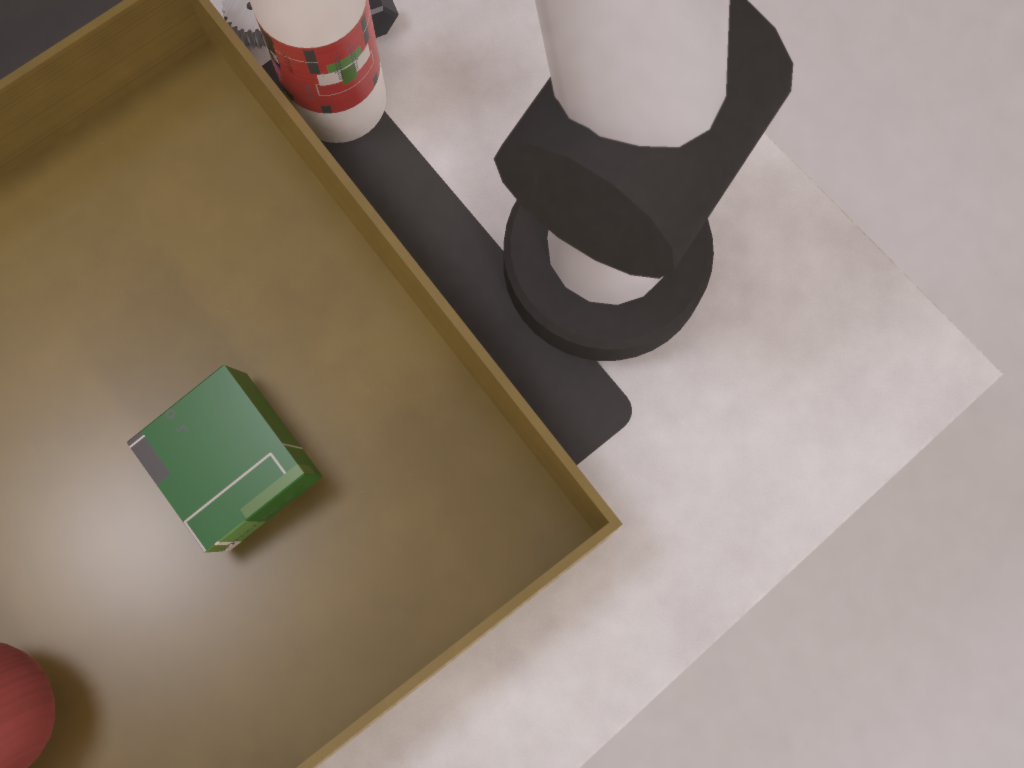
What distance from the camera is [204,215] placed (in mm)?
699

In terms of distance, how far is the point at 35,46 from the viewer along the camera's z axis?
44.53 inches

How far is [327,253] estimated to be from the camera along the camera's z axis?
2.280ft

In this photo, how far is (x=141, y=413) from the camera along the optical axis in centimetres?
67.1

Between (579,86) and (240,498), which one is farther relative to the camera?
(240,498)

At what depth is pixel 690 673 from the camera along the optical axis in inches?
51.23

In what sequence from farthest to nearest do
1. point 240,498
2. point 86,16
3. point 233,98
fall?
point 86,16 > point 233,98 > point 240,498

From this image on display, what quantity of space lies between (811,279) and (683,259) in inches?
3.58

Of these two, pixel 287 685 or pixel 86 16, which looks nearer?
pixel 287 685

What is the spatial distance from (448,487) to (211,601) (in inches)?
5.77

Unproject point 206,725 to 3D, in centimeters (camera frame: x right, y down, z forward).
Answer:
(-16.7, 18.7, 63.3)

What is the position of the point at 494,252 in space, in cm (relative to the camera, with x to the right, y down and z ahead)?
(-1.1, -7.9, 69.8)

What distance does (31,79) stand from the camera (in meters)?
0.648

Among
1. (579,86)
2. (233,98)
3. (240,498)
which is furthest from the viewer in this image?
(233,98)

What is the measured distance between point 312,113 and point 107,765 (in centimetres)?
38.2

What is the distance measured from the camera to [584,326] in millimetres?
652

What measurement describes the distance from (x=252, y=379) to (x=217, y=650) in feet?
0.508

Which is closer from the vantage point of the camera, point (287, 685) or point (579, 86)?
point (579, 86)

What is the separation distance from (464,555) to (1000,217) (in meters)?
1.042

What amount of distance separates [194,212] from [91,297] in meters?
0.079

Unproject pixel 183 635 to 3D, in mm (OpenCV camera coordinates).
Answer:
(-182, 140, 644)

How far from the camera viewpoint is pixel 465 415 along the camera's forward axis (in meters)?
0.674

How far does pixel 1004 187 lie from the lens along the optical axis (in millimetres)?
1438
